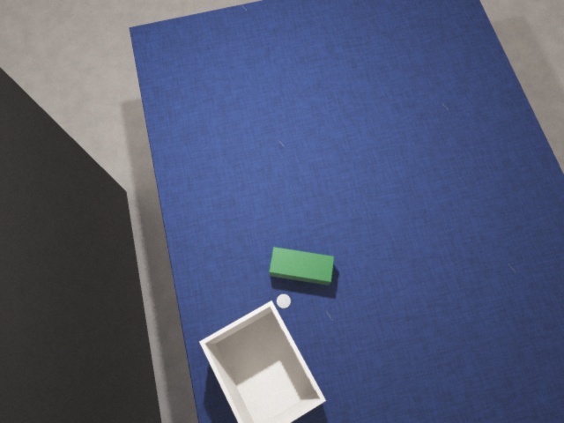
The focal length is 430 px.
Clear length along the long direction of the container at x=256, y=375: 0.155 m
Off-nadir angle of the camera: 17 degrees
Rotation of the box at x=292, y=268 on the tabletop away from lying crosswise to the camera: 9 degrees
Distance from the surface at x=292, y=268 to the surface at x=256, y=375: 0.196 m
